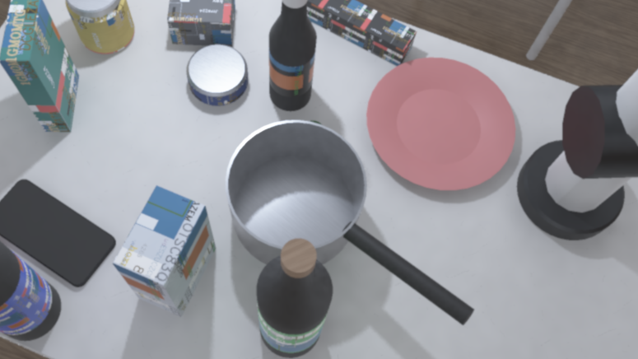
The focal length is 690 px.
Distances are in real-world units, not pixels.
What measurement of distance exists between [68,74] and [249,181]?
11.15 inches

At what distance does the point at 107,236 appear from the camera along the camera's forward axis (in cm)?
87.2

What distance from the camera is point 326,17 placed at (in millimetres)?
1002

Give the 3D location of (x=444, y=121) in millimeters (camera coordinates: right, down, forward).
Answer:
(177, -82, 974)

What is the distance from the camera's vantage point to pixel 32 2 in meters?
0.806

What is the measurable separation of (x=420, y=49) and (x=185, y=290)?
19.54 inches

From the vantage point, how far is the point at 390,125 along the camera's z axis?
962 mm

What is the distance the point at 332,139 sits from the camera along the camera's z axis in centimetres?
86.9

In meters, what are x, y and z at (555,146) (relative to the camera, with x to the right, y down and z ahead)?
(0.320, -0.045, 0.934)

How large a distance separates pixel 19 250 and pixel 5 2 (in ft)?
4.579

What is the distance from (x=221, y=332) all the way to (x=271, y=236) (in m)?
0.136

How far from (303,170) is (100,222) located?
0.900 ft

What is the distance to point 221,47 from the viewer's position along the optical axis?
964 millimetres

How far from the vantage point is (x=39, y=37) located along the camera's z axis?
0.805 meters

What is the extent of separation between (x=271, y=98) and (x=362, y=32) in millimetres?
163

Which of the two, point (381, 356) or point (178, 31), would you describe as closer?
point (381, 356)

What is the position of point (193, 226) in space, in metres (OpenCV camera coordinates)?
(-0.134, 0.050, 0.733)

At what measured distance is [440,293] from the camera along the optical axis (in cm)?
75.7

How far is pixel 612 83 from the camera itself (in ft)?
6.621
